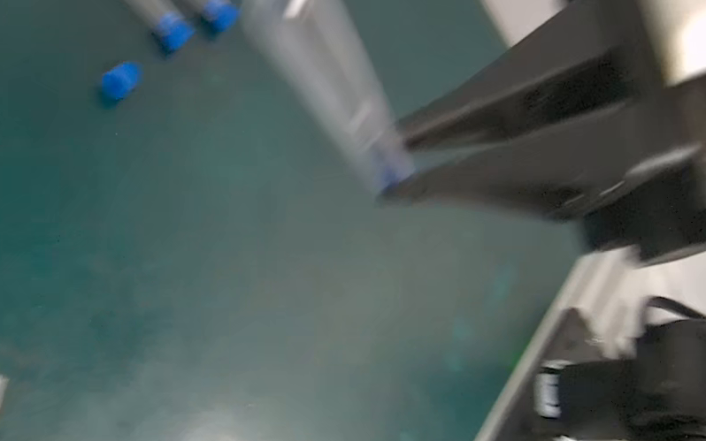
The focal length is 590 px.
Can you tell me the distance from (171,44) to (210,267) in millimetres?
145

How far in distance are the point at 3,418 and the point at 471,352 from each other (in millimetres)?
381

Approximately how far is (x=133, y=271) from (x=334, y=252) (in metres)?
0.17

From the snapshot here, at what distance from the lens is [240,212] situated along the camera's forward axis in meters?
0.41

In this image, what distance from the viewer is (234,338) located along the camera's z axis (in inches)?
14.73

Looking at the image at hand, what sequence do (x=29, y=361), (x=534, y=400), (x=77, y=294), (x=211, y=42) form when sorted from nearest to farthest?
(x=29, y=361) < (x=77, y=294) < (x=211, y=42) < (x=534, y=400)

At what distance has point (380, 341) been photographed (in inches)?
18.26

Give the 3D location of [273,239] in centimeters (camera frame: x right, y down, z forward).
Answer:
(-5.7, 1.2, 42.0)

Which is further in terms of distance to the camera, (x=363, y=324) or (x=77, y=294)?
(x=363, y=324)

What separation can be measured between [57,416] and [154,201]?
139 millimetres

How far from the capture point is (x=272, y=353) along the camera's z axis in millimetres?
391

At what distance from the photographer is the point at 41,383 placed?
280 millimetres

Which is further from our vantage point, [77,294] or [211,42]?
[211,42]

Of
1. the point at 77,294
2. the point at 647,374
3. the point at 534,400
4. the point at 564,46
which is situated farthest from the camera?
the point at 534,400

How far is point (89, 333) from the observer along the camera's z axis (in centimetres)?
30.7

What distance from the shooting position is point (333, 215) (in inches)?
18.46

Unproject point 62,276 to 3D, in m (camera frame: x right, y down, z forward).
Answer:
(-0.161, 0.028, 0.305)

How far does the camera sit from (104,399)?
11.90 inches

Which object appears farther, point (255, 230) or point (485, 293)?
point (485, 293)

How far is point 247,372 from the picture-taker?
1.225 ft

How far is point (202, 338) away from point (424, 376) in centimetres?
20.0

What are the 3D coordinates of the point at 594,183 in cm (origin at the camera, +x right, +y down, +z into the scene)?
(7.5, -1.0, 22.8)

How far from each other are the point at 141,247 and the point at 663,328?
1.312ft
